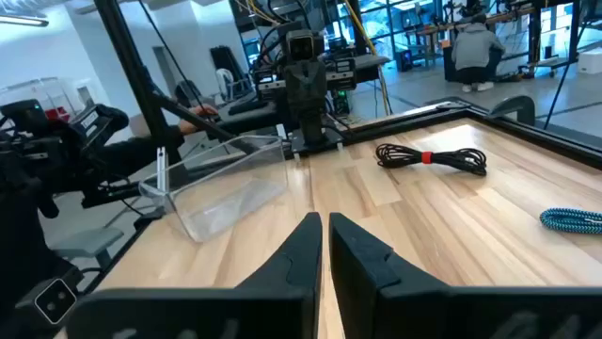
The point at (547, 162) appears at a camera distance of 0.448 metres.
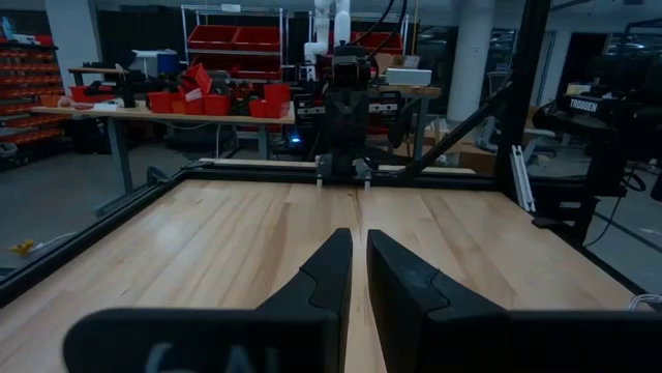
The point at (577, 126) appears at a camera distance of 0.717 metres.
